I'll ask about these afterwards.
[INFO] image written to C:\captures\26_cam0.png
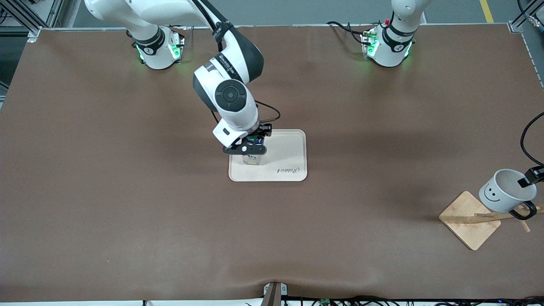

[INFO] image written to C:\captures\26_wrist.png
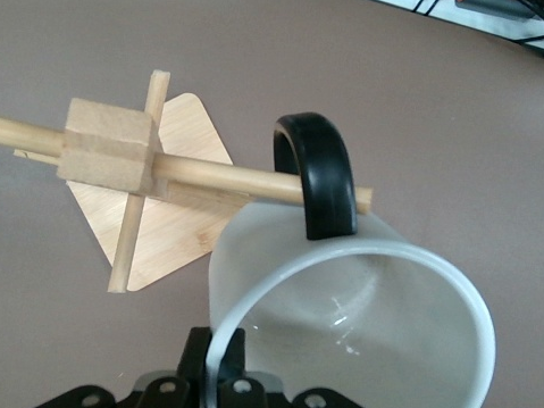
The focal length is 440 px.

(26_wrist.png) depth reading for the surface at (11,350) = 431mm
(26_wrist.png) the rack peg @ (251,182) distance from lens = 159mm
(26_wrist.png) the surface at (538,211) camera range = 551mm
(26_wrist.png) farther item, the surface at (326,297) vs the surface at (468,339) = The surface at (326,297)
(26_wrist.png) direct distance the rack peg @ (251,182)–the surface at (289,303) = 99mm
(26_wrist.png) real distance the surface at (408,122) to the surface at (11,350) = 496mm
